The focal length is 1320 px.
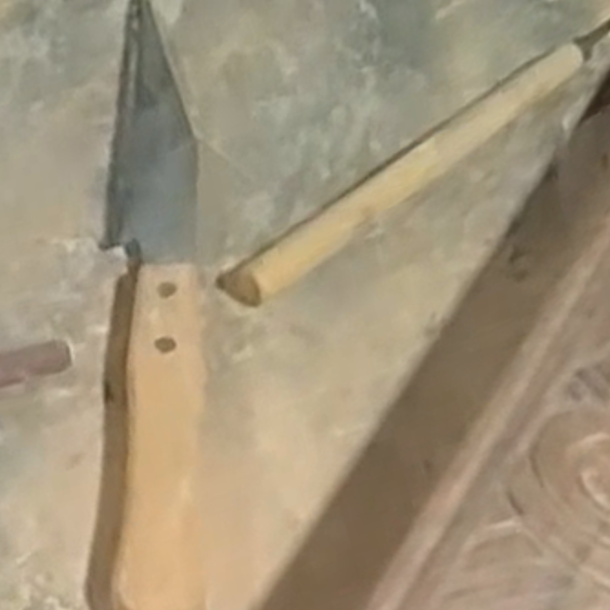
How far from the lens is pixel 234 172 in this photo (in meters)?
0.537

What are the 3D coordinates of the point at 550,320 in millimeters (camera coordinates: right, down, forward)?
(80, 6, 442)

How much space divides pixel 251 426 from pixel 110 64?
7.76 inches

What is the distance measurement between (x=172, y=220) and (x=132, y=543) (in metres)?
0.145

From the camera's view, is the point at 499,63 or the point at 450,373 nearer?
the point at 450,373

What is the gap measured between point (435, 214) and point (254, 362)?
103 millimetres

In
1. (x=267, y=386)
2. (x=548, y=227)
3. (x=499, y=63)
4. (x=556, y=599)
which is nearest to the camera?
(x=556, y=599)

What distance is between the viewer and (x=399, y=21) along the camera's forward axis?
0.606m

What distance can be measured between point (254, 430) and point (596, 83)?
230 millimetres

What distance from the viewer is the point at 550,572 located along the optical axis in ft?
1.277

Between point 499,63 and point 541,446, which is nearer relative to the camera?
point 541,446

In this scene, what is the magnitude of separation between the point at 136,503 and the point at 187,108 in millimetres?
196

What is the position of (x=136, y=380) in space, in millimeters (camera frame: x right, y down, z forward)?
(-58, 26, 455)

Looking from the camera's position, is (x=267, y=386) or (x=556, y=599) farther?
(x=267, y=386)

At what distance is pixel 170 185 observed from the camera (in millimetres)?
520

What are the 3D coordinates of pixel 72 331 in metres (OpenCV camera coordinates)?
(-0.086, 0.009, 0.483)

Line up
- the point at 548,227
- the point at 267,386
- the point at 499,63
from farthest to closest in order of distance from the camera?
the point at 499,63, the point at 548,227, the point at 267,386

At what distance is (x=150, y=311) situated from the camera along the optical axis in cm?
47.1

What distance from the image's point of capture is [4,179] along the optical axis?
1.742 ft

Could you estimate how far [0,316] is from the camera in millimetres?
487

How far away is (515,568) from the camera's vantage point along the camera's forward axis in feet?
1.271

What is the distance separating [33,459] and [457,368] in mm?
155

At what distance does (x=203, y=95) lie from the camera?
565 mm
